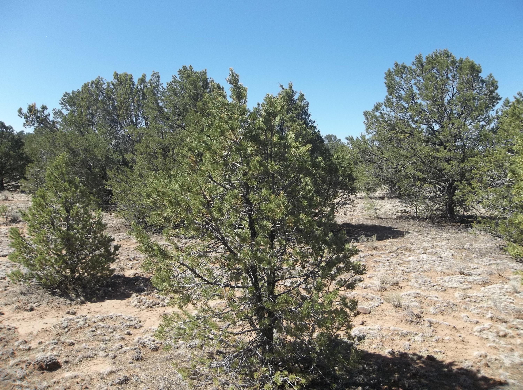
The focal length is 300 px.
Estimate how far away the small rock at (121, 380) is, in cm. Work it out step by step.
Opposite edges: (110, 384), (130, 379)
Real span ≈ 27.7 cm
Apparent span = sqrt((130 - 110)^2 + (384 - 379)^2) = 21 px
Depth = focal length * real span / apparent span = 300 * 27.7 / 21 = 395.7 cm
